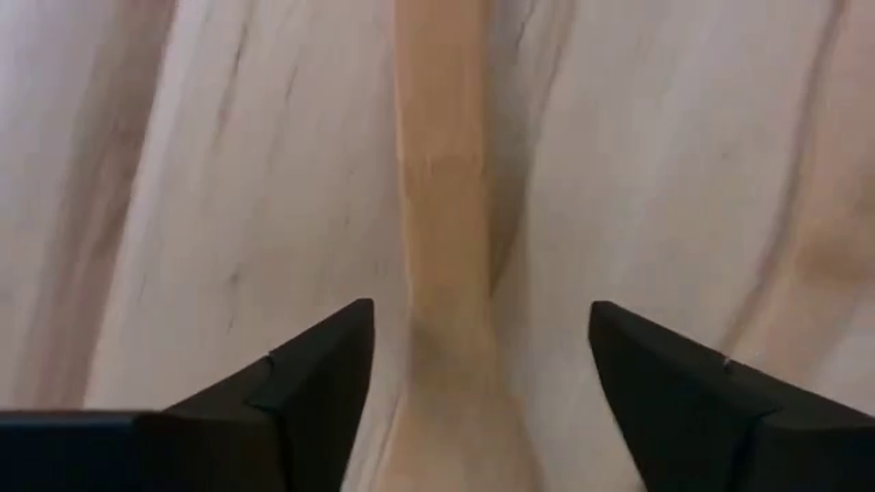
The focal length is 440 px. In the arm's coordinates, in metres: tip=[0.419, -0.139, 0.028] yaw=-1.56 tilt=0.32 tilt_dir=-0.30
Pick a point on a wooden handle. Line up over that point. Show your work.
Wooden handle: pixel (445, 260)
Spot straight below the gripper: (472, 316)
Offset right in the picture ≈ -0.008 m
Offset up in the picture ≈ 0.015 m
Picture right, in the arm's axes = (cos(yaw), sin(yaw)) = (cos(-1.56), sin(-1.56)) = (0.011, -1.000)
Picture up, in the arm's axes = (-sin(yaw), cos(yaw)) = (1.000, 0.011)
Move = offset right * picture right + offset up * picture up = -0.008 * (0.011, -1.000) + 0.015 * (1.000, 0.011) = (0.015, 0.008) m
New position = tip + move = (0.419, -0.139) + (0.015, 0.008) = (0.434, -0.131) m
Length of the move = sqrt(0.015^2 + 0.008^2) = 0.017 m
Lined up already (within 0.02 m)? 0.017 < 0.02, so yes
